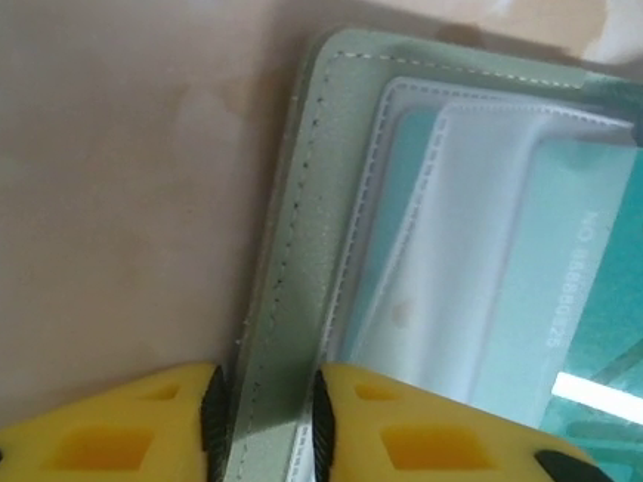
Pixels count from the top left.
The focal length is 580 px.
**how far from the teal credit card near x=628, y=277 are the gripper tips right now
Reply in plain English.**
Around 6.9 centimetres to the teal credit card near x=628, y=277.

